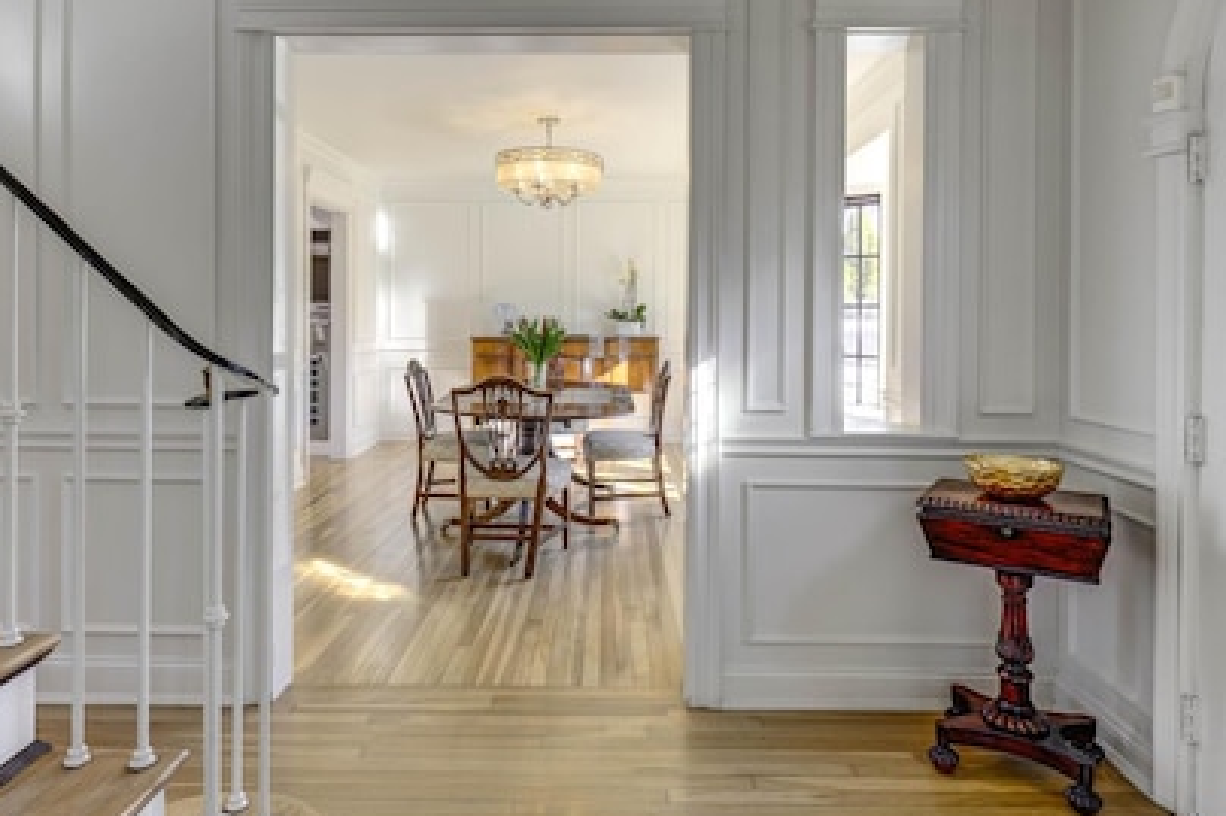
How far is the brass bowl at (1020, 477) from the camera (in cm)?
230.9
